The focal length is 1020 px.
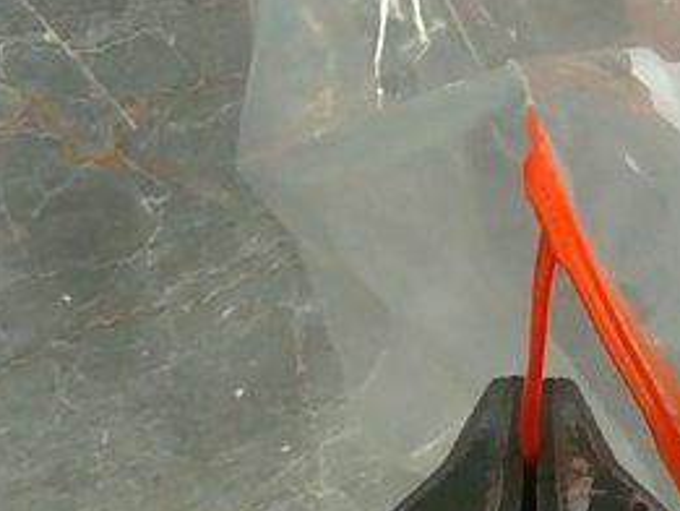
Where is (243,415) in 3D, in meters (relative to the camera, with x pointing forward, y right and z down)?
(0.353, -0.031, 0.054)

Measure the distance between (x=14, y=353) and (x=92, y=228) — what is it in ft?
0.143

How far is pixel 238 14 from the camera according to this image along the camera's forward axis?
0.356m

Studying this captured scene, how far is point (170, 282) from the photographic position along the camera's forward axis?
344mm

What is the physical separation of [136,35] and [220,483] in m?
0.148

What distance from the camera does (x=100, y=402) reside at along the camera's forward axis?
1.097 feet

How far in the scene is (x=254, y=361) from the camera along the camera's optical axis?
0.356 meters

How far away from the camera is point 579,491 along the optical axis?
0.097 meters

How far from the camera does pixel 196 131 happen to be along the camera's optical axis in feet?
1.148

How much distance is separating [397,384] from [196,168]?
0.102m

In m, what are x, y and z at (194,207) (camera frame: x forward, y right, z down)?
(0.349, -0.046, -0.016)

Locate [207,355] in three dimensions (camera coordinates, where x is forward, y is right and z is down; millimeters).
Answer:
(349, -42, 33)

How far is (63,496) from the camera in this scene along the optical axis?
12.96 inches

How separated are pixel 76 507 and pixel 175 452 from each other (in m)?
0.033

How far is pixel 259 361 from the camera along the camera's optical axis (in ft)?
1.171

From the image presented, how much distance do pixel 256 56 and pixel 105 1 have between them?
4.9 cm

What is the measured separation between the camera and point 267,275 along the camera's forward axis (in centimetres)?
35.8

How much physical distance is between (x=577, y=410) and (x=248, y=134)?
0.245 m
